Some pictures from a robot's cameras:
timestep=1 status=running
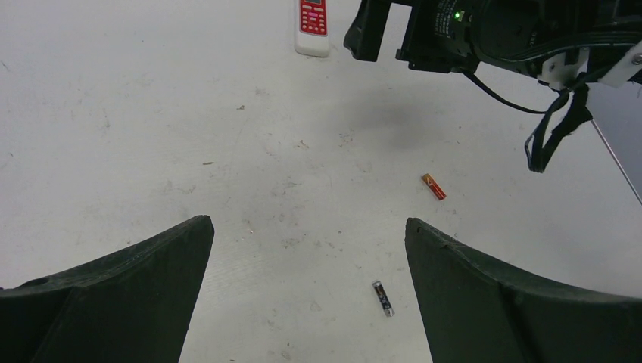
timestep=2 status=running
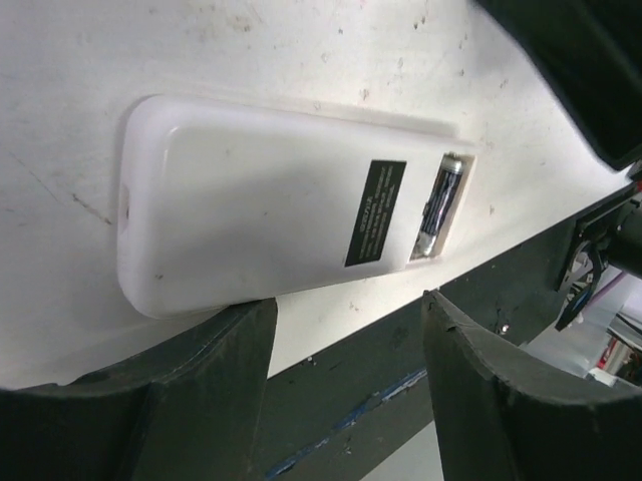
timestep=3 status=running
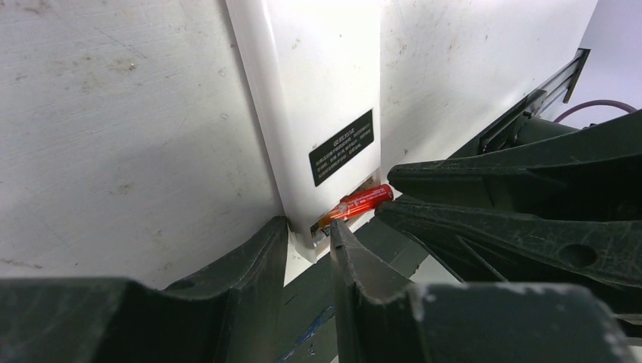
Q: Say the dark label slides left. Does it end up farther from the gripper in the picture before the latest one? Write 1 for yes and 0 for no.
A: 0
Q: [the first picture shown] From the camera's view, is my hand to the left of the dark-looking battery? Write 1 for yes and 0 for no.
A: 1
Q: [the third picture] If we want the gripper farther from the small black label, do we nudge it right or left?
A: left
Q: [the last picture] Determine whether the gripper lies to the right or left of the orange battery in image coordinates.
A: left
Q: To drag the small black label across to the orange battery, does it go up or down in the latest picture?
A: down
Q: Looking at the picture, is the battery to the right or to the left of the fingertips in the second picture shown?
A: right
